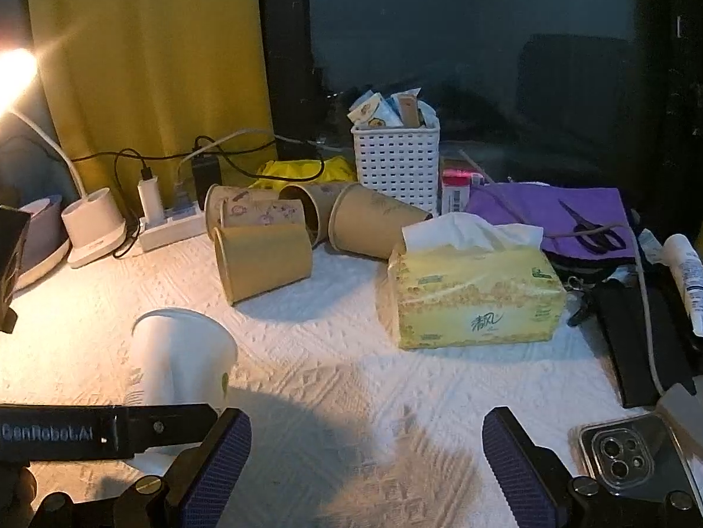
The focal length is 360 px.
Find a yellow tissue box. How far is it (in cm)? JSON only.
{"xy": [475, 295], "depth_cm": 23.2}
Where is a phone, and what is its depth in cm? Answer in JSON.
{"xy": [630, 458], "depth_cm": 15.6}
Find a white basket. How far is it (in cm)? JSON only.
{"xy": [398, 166], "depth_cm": 39.3}
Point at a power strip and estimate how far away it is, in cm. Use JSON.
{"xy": [169, 229], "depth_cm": 41.7}
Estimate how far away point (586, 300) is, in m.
0.263
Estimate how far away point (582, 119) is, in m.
0.634
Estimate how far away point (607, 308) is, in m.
0.235
